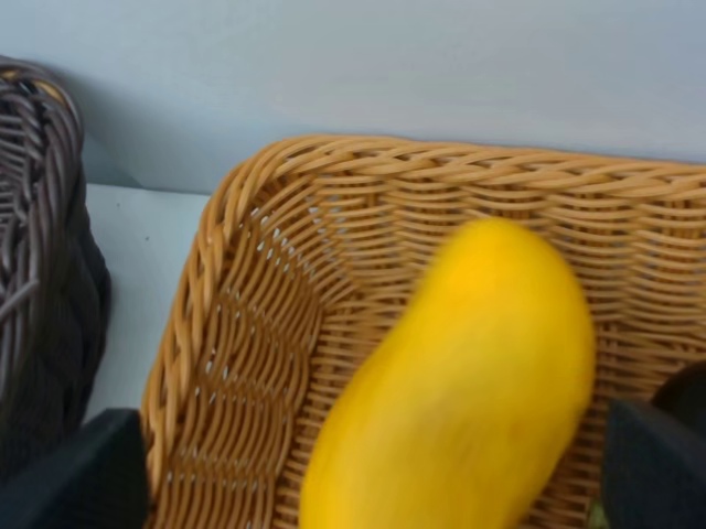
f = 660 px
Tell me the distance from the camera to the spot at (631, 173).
24.8 centimeters.
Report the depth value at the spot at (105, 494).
9.3 centimeters.
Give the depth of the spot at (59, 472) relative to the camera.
9.3 centimeters.
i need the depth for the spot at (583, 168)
25.1 centimeters.
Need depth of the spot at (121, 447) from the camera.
10.1 centimeters.
